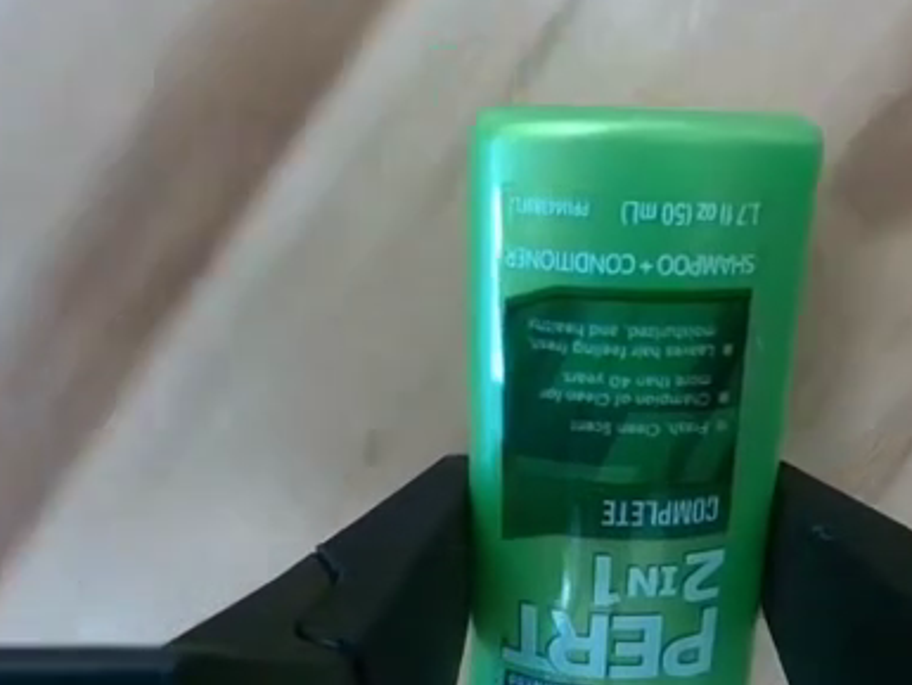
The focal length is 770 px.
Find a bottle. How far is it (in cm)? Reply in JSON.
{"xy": [640, 207], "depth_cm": 7.8}
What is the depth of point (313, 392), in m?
0.103
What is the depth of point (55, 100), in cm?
8.9
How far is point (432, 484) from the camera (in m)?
0.094
